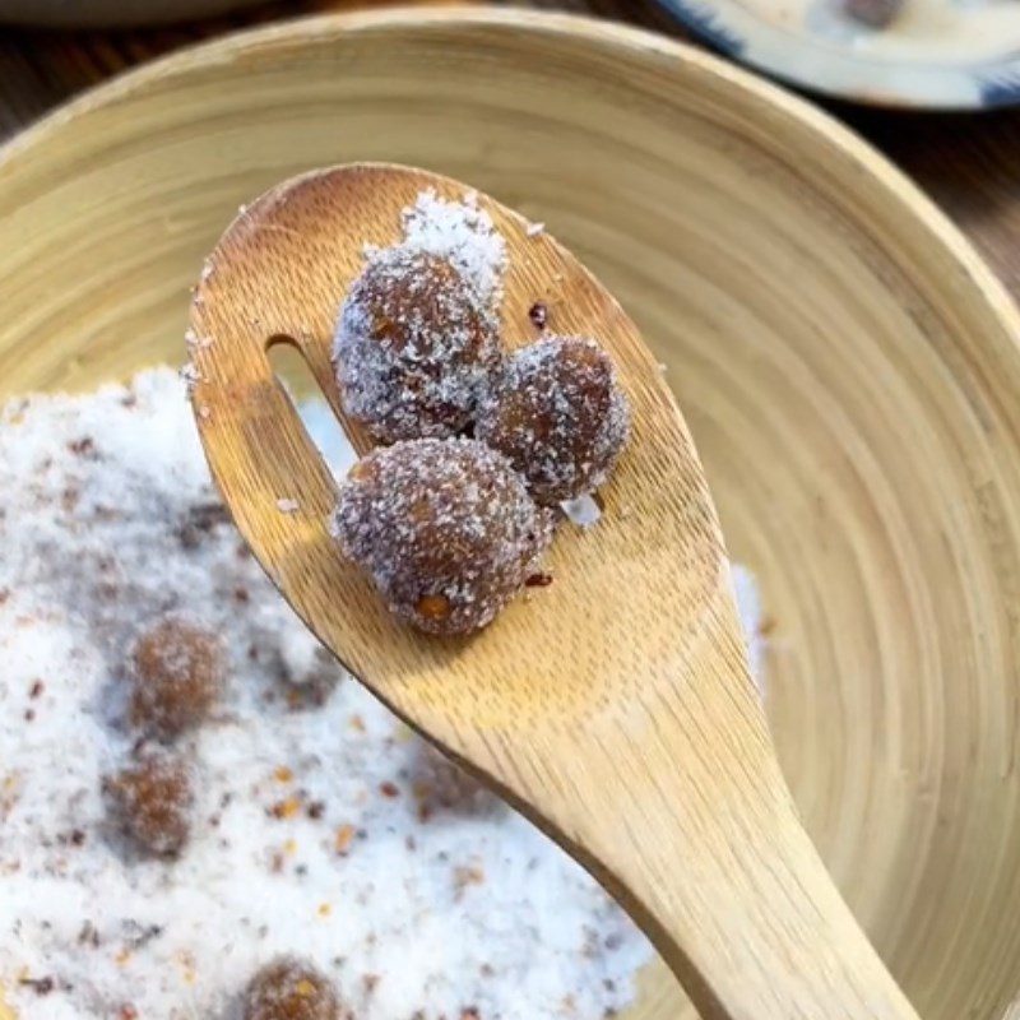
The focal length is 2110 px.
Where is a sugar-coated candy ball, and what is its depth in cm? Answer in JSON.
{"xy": [441, 531], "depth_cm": 23.3}
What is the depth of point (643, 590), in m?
0.254
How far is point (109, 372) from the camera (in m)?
0.305
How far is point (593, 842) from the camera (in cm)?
23.9
